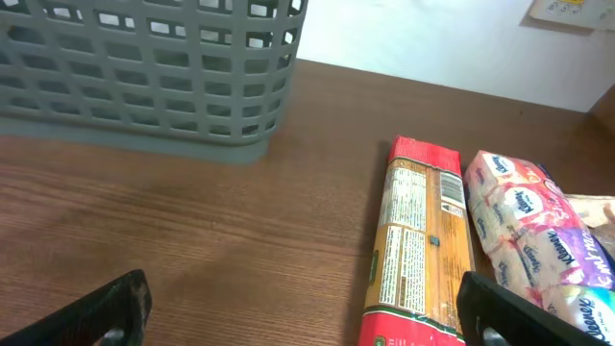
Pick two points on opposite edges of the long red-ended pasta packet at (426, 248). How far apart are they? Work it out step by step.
Actual span ≈ 8.5 cm
Endpoints: (376, 240), (471, 255)
Apparent span = √((471 - 376)² + (255 - 240)²) = 96 px
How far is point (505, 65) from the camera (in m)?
0.565
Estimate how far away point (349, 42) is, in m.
0.562
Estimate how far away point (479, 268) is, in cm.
29.4
